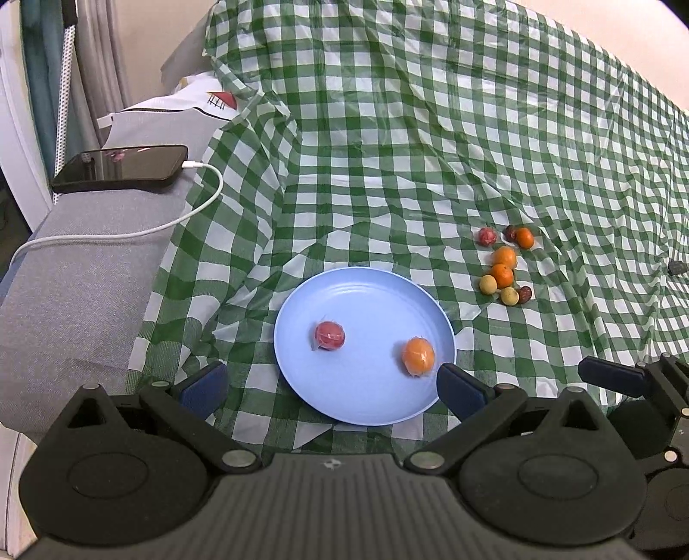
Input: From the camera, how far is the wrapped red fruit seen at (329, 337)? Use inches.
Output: 13.0 inches.
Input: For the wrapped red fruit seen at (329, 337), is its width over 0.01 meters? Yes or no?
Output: Yes.
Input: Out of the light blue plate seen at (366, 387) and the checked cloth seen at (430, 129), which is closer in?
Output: The light blue plate.
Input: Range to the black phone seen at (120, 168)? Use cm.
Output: 26.7 centimeters.
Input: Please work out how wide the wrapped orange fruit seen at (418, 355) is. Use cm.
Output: 3.7 centimeters.
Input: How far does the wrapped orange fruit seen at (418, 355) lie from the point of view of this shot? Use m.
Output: 0.323 meters.
